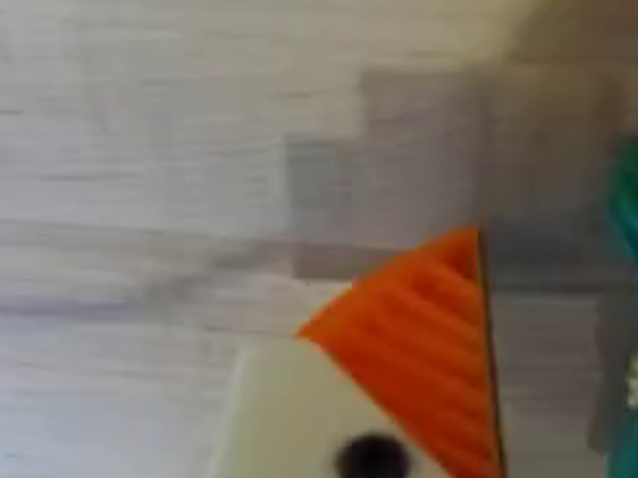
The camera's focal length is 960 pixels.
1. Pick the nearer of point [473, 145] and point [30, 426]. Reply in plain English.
Checking point [473, 145] against point [30, 426], the one with less depth is point [473, 145].
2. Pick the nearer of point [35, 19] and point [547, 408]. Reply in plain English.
Checking point [35, 19] against point [547, 408], the one with less depth is point [35, 19].
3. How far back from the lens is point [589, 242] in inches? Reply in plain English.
Point [589, 242] appears at a camera distance of 7.9 in.
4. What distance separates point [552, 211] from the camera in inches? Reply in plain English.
The distance between the lens and point [552, 211] is 7.7 in.
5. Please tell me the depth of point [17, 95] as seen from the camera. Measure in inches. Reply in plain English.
The camera is separated from point [17, 95] by 7.6 in.
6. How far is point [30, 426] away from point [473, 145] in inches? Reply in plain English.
The estimated distance from point [473, 145] to point [30, 426] is 5.2 in.
